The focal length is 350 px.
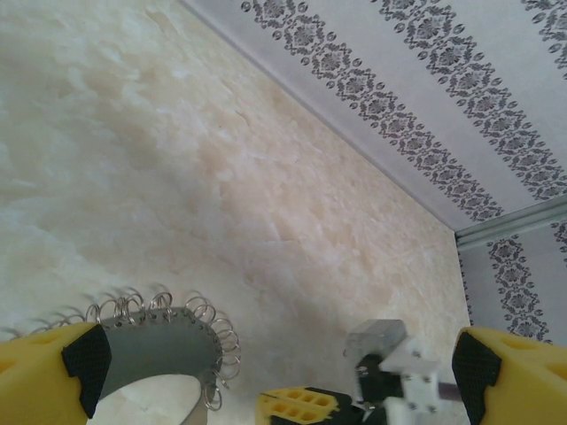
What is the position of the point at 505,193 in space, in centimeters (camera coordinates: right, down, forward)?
(49.3, -4.8, 74.7)

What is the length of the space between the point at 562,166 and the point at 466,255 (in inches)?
11.29

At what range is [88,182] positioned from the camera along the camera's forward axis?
301 mm

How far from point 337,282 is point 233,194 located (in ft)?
0.61

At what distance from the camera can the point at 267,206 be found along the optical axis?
1.432 ft

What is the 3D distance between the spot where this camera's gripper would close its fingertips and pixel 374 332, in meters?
0.13

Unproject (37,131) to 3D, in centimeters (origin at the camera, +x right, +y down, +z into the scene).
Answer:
(-20.1, -7.0, 28.8)

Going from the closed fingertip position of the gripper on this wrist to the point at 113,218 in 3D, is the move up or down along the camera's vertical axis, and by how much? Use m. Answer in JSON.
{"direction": "up", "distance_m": 0.032}

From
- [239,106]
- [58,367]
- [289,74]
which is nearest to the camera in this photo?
[58,367]

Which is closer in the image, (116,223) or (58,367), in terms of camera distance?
(58,367)

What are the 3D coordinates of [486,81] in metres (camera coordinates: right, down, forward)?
(0.333, -0.212, 0.548)

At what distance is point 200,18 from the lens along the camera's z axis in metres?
0.49

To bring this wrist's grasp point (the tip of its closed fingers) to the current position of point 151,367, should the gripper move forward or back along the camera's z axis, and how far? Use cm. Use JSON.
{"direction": "forward", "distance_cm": 18.4}

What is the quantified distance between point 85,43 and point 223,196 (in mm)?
208

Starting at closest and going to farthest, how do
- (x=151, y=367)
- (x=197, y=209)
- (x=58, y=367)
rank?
(x=58, y=367)
(x=151, y=367)
(x=197, y=209)

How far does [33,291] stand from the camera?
24.6cm

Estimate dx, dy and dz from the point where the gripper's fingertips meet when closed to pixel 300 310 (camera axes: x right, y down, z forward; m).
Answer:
(0.026, 0.077, 0.315)

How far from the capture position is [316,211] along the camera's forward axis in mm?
500

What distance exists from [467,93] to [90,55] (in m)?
0.55

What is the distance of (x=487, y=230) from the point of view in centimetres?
83.2

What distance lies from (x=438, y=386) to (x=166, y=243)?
251 millimetres

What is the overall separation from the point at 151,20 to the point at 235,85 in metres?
0.13

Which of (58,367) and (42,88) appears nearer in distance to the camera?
(58,367)

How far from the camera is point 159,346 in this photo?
288 millimetres

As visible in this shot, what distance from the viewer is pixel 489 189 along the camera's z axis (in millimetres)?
745

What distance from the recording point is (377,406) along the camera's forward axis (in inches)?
7.20

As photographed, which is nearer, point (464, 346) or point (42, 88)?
point (464, 346)
